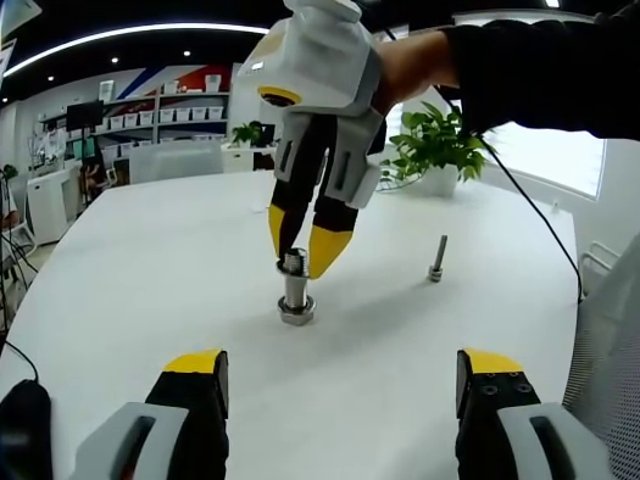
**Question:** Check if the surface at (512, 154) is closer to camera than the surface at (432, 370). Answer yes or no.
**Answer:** no

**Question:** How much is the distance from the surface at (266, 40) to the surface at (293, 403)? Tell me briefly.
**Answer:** Straight line: 23.1 cm.

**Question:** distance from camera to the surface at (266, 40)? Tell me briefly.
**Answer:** 11.6 cm from the camera.

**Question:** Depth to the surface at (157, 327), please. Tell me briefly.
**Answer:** Maybe 19.8 cm.

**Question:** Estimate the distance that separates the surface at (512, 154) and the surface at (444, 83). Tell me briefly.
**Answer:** Close to 223.3 cm.

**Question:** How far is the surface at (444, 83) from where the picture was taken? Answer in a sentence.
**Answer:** The camera is 17.0 cm from the surface at (444, 83).

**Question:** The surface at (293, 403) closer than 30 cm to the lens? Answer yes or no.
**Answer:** yes

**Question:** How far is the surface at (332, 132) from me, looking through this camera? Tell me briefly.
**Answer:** Maybe 19.5 cm.

